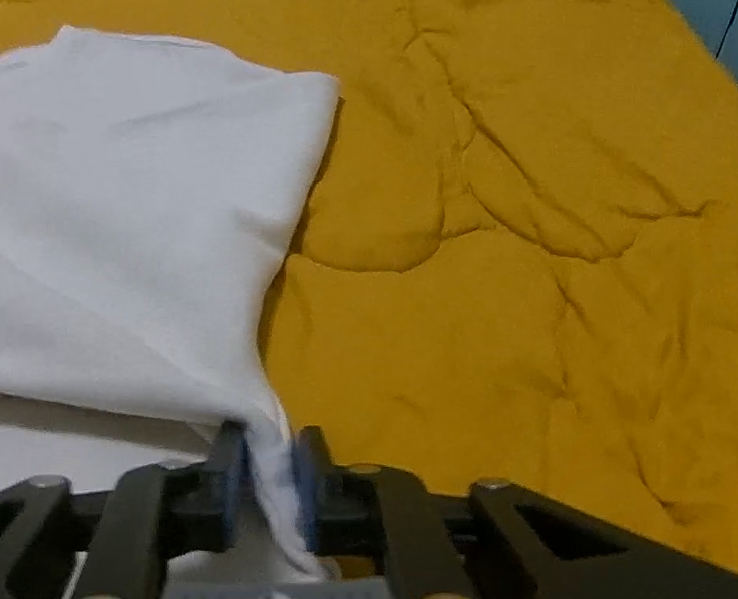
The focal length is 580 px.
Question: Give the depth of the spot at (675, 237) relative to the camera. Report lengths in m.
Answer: 0.254 m.

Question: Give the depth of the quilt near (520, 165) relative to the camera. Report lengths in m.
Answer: 0.275 m.

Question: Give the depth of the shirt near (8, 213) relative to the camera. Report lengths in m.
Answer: 0.202 m.

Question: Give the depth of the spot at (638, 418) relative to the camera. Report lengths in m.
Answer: 0.187 m.

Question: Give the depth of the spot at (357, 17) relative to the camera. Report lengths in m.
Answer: 0.364 m.

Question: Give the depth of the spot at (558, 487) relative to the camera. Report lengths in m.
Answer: 0.164 m.

